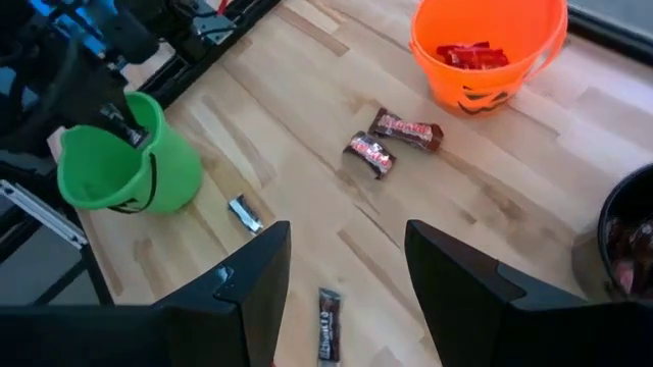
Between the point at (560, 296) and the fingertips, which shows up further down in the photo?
the point at (560, 296)
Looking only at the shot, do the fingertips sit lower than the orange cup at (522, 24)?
yes
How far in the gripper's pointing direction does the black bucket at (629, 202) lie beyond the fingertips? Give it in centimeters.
16.6
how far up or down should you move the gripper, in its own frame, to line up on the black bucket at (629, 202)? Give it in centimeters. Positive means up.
-6.1
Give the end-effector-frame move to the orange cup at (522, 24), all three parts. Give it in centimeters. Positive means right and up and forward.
22.1, 9.3, 33.3
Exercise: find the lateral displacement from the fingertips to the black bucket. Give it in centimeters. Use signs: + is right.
25.3
